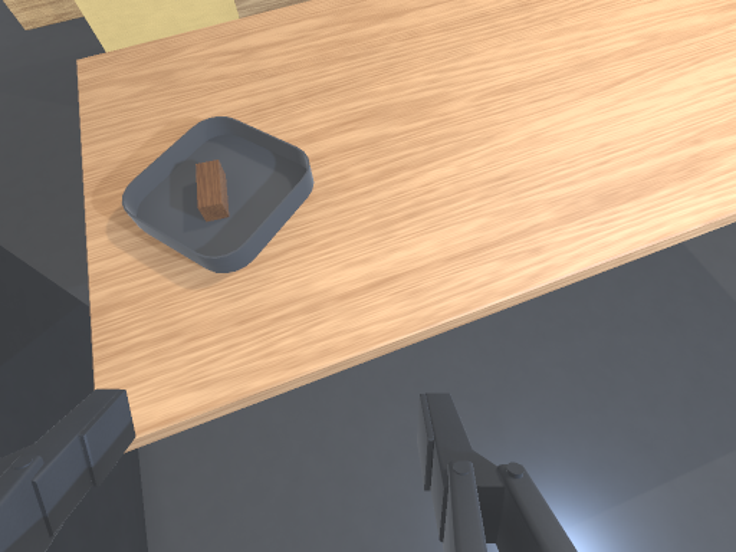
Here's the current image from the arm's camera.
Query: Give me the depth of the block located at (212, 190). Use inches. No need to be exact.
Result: about 18 in
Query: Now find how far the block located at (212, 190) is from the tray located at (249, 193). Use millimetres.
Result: about 43 mm
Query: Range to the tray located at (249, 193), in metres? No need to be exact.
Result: about 0.49 m
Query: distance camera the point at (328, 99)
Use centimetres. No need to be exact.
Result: about 57 cm
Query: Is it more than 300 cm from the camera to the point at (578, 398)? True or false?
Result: false
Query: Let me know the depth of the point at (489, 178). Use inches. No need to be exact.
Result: about 19 in
